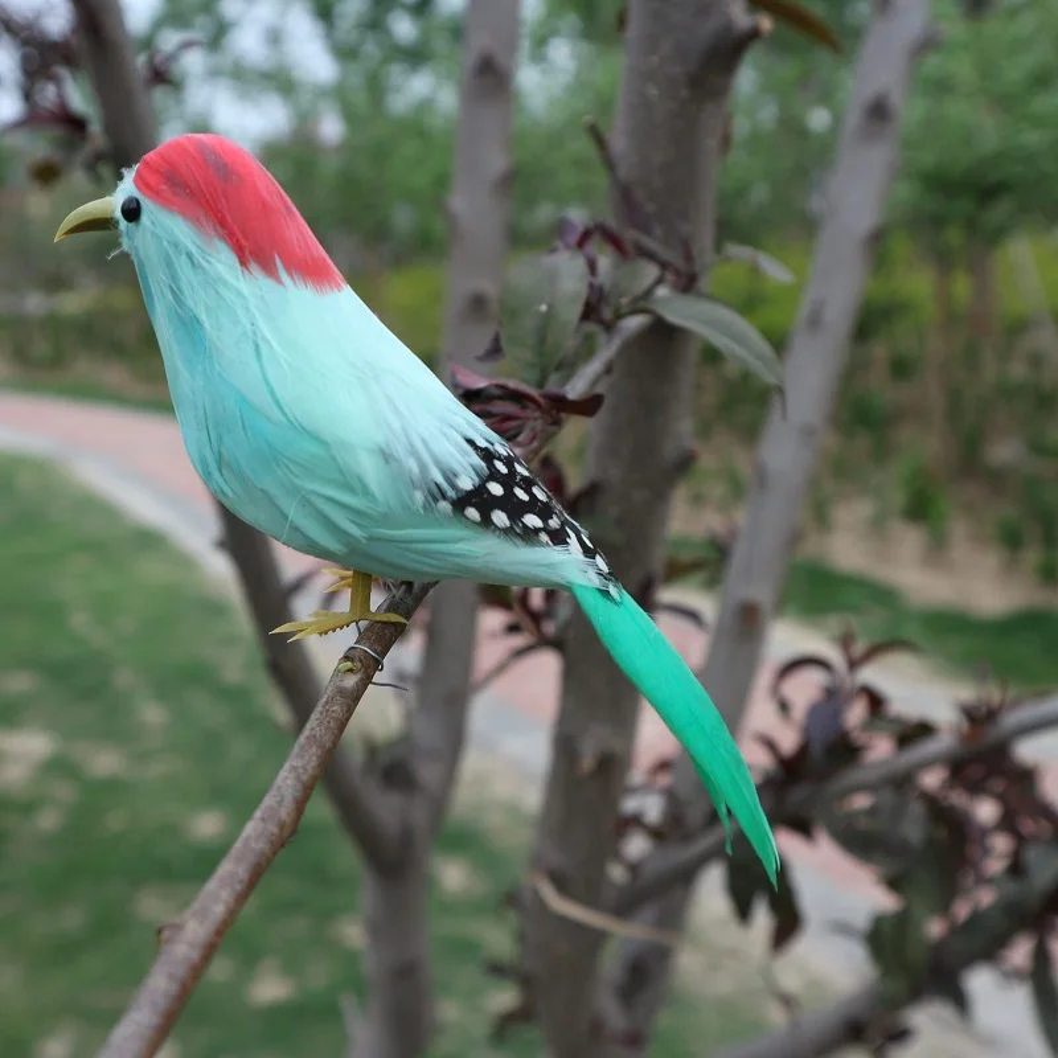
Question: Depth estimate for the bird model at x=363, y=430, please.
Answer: 28.1 centimeters or so.

